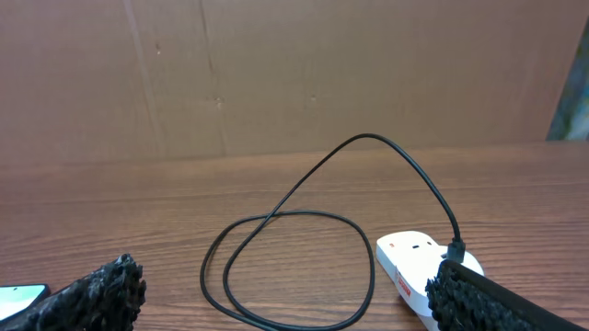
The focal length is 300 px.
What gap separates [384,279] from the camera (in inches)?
12.55

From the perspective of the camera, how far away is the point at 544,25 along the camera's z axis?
52.3 centimetres

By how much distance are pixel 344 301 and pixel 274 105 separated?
40.8 centimetres

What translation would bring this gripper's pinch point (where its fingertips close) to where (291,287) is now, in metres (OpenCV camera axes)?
(-0.001, 0.097, 0.224)

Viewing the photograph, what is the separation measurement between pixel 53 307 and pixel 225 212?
1.309 ft

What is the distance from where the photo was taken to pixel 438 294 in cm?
9.4

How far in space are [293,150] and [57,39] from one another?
504 mm

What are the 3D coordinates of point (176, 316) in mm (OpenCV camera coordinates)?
(-115, 152, 295)

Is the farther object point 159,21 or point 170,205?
point 159,21

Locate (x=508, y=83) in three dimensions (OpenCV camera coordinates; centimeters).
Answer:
(41.6, -15.6, 56.8)

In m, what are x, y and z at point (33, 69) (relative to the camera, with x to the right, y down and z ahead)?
(-0.518, -0.190, 0.593)

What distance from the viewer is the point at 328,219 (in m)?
0.42

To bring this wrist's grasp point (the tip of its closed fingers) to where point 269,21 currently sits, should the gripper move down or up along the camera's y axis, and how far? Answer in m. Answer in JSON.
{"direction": "up", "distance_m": 0.294}

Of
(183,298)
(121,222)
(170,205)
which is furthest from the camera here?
(170,205)

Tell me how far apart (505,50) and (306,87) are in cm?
37.3

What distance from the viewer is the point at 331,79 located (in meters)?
0.58

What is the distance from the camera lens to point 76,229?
0.44 metres

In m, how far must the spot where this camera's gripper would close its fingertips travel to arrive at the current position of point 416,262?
0.21

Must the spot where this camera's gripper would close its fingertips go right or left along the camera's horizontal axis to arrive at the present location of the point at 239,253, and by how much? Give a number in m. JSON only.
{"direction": "left", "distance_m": 0.065}

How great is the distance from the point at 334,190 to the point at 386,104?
0.23m

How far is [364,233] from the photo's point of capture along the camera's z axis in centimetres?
38.8

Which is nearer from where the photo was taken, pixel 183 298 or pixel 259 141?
pixel 183 298

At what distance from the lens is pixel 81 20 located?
1.812 ft

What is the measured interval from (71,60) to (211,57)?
0.919 ft

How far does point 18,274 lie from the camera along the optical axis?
0.36 m

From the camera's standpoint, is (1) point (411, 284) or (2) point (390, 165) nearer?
(1) point (411, 284)

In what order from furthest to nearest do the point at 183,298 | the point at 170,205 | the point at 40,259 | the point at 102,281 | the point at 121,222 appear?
the point at 170,205
the point at 121,222
the point at 40,259
the point at 183,298
the point at 102,281
